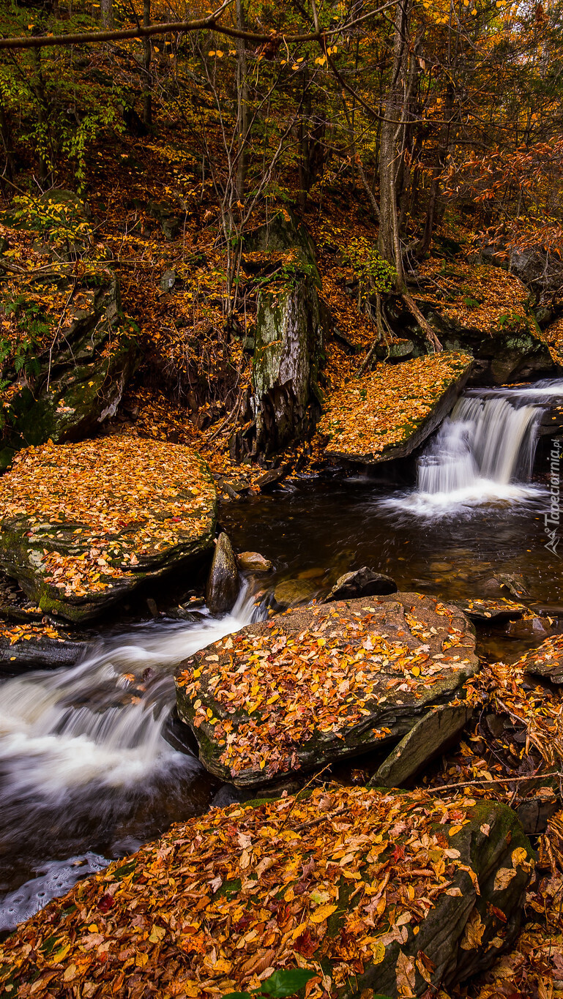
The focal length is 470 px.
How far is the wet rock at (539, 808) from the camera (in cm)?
304.1
